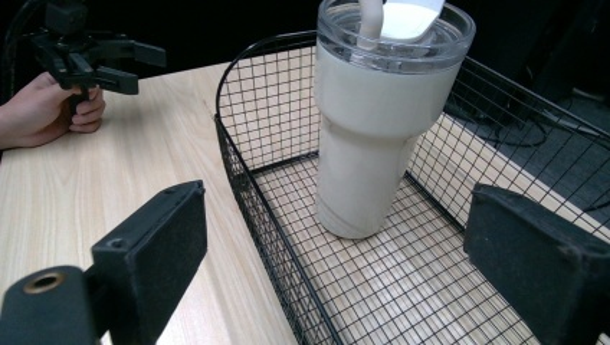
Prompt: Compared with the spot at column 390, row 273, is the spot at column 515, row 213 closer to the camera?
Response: Yes.

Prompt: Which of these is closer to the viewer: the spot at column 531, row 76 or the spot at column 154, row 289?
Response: The spot at column 154, row 289.

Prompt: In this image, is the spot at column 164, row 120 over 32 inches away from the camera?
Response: No.

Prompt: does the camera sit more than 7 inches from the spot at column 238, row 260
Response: Yes.

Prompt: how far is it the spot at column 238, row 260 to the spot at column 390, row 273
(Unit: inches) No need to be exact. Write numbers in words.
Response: Six inches.

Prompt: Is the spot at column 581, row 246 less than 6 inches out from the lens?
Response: Yes.

